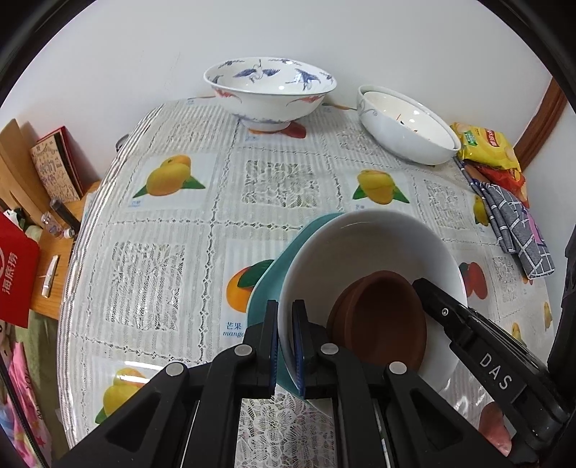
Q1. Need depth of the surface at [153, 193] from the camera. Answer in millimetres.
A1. 205

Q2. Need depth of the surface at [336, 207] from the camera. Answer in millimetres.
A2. 221

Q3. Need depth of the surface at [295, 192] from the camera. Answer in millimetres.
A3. 225

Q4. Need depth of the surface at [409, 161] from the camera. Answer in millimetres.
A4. 288

